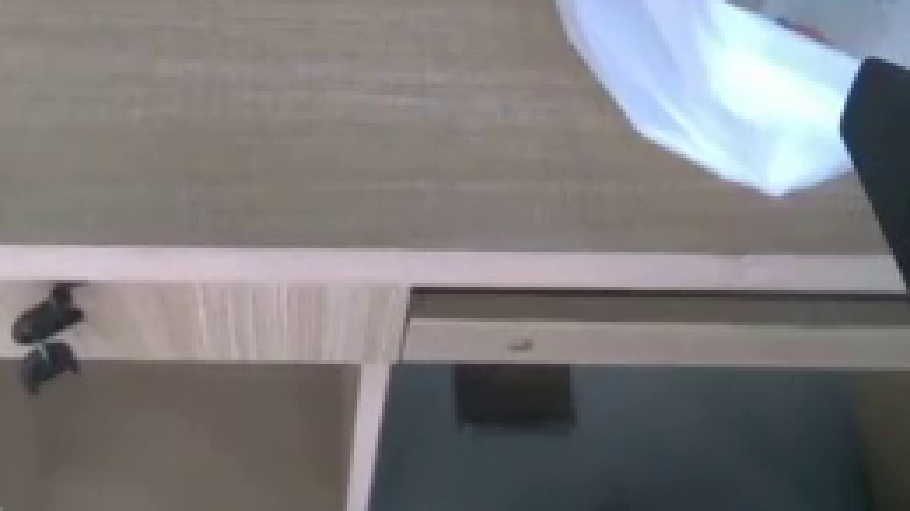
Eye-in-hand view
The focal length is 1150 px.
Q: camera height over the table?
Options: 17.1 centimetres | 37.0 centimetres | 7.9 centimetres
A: 37.0 centimetres
